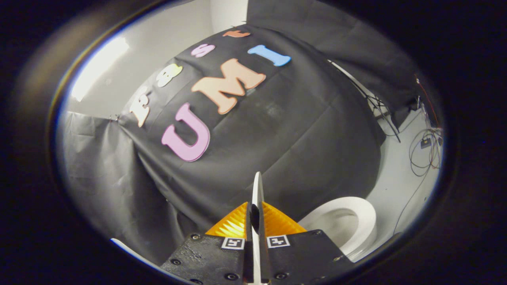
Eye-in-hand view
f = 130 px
What depth would a depth sensor at the camera report for the spot at 188,90? (Unit: cm) Just the number.
Answer: 61.3
What depth would a depth sensor at the camera report for the white bowl located at 336,228? (Unit: cm) Just the number.
Answer: 30.3
What depth would a depth sensor at the camera report for the spot at 202,217? (Unit: cm) Just the number.
Answer: 50.7
What depth would a depth sensor at the camera report for the black cloth wall located at 277,139? (Unit: cm) Just the number.
Answer: 54.4
What depth would a depth sensor at the camera report for the spot at 224,202? (Unit: cm) Just the number.
Answer: 55.5
What depth would a depth sensor at the camera report for the spot at 182,172? (Unit: cm) Just the number.
Answer: 59.4
